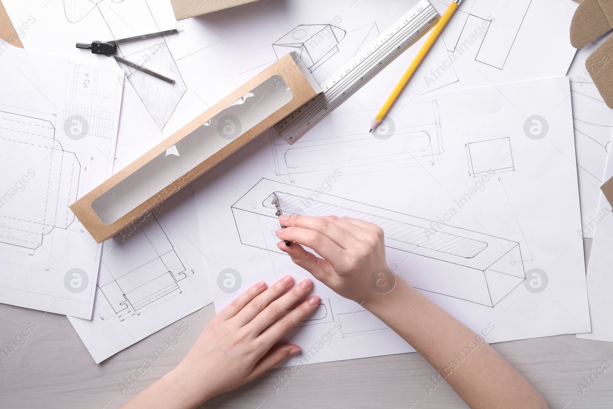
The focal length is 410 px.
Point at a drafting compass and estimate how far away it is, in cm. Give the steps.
Position in the image: (113, 49)
Endpoints: (76, 43), (173, 79)
Size in pixels = √((173 − 76)² + (79 − 43)²) = 103 px
Physical size ≈ 11.5 cm
Distance from the camera = focal length × physical size / size in pixels = 410 × 11.5 / 103 = 45.8 cm
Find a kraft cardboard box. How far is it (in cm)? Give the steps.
Position in the image: (197, 147)
Endpoints: (84, 226), (307, 70)
Size in pixels = √((307 − 84)² + (226 − 70)²) = 272 px
Physical size ≈ 28.9 cm
Distance from the camera = focal length × physical size / size in pixels = 410 × 28.9 / 272 = 43.6 cm
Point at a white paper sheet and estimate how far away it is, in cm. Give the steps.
Position in the image: (426, 203)
Endpoints: (200, 222), (577, 206)
Size in pixels = √((577 − 200)² + (222 − 206)²) = 377 px
Physical size ≈ 42.1 cm
Distance from the camera = focal length × physical size / size in pixels = 410 × 42.1 / 377 = 45.8 cm
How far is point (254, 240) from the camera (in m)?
0.465
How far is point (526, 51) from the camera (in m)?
0.448
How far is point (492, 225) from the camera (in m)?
0.455
